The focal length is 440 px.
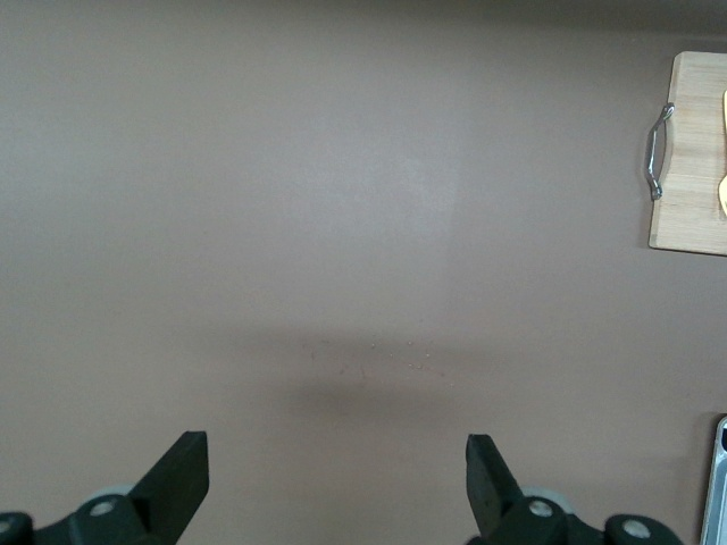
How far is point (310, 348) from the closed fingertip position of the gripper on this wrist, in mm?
421

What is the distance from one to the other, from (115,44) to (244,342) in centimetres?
41.7

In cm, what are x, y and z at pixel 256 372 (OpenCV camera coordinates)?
(-14.7, 12.7, 58.4)

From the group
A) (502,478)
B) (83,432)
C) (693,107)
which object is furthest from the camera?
(83,432)

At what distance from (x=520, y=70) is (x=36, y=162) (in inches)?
25.00

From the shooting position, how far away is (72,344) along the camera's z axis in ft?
1.94

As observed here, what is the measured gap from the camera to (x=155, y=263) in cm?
57.8

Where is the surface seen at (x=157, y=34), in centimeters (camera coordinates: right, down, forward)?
(-26.7, -30.9, 55.5)

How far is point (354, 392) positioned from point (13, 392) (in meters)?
0.47

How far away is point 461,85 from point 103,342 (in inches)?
22.69

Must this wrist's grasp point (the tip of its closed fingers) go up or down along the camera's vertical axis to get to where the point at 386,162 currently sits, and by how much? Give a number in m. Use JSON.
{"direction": "up", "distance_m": 0.207}

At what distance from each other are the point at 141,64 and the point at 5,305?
1.221 feet

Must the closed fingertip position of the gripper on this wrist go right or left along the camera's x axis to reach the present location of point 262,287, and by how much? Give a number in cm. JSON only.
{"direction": "left", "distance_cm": 12.6}

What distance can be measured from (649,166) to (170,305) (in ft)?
2.09

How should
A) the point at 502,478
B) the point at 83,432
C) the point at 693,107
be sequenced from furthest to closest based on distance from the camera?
1. the point at 83,432
2. the point at 693,107
3. the point at 502,478

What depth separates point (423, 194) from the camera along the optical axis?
22.01 inches

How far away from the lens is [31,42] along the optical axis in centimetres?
56.2

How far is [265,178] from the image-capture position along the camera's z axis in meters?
0.56

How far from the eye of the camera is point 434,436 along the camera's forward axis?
0.58 metres

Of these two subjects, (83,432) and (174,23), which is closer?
(174,23)

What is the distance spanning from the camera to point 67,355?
592 millimetres

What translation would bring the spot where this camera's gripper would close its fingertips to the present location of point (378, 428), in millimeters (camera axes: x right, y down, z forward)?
(26, 139, 420)

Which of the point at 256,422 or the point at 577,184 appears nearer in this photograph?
the point at 577,184

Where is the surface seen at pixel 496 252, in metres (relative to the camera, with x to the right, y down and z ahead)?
(0.166, -0.032, 0.562)

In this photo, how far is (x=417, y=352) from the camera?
575mm

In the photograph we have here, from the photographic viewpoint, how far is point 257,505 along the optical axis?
598mm
